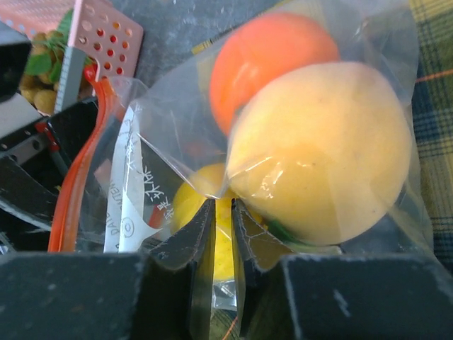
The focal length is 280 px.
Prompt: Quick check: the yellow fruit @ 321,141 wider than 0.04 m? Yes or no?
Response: Yes.

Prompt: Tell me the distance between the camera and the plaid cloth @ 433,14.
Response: 0.164 m.

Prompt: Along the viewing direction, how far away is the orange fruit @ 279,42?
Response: 0.147 m.

